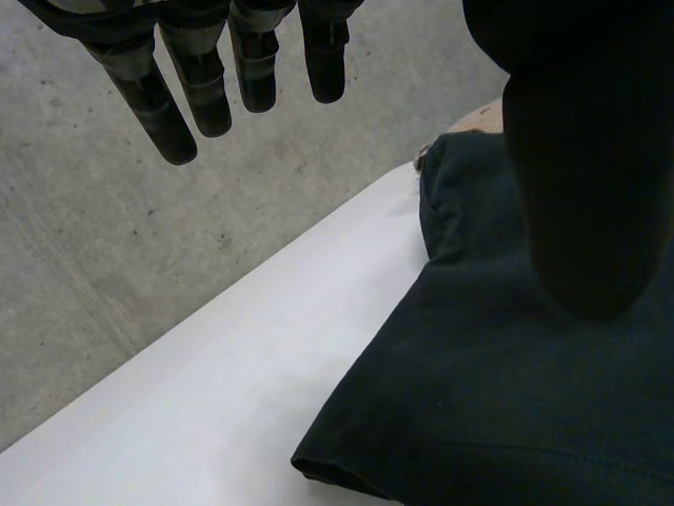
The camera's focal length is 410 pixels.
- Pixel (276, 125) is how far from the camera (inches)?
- roughly 29.5 in
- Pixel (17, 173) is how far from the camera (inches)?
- roughly 20.7 in
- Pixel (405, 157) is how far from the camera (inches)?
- roughly 37.2 in
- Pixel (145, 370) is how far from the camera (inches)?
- roughly 20.5 in
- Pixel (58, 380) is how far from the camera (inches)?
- roughly 21.7 in
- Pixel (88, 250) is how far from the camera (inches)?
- roughly 22.5 in
